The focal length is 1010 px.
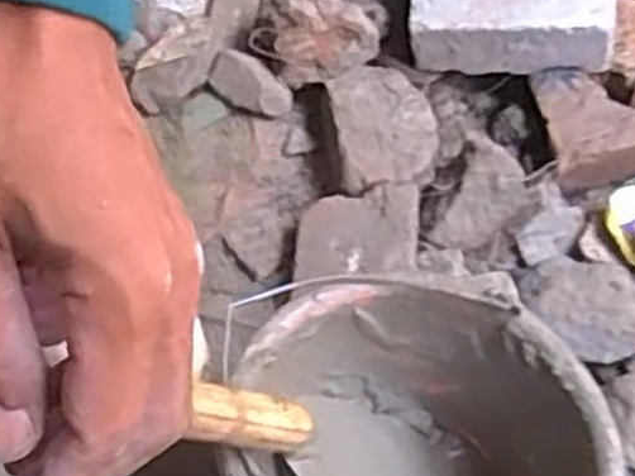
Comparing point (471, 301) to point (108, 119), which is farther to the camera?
point (471, 301)

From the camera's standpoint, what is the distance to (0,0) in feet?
0.90

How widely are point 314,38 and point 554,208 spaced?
0.27 metres

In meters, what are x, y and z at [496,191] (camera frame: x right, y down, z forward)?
(0.157, -0.040, 0.890)

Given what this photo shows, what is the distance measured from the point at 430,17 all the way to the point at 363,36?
6.8 cm

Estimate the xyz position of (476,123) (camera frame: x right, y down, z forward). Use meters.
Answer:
(0.154, -0.111, 0.989)

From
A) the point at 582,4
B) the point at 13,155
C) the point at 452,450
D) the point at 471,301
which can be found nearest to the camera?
the point at 13,155

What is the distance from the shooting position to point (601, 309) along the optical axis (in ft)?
2.73

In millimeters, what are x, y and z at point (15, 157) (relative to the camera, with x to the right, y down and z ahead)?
(-79, -21, 262)

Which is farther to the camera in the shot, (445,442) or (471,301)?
(445,442)

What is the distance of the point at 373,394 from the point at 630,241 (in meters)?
0.27

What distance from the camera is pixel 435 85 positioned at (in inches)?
39.64

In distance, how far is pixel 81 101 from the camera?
0.913 ft

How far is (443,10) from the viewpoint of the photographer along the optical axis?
36.06 inches

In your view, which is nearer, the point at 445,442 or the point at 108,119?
the point at 108,119

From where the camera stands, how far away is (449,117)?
988 millimetres

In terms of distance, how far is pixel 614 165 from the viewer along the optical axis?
0.91m

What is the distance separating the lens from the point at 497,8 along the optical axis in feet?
2.95

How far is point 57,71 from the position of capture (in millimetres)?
274

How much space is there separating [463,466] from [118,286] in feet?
1.77

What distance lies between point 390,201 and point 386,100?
115 mm

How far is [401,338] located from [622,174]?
312 millimetres

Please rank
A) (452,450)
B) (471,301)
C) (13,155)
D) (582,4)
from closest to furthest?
(13,155) < (471,301) < (452,450) < (582,4)
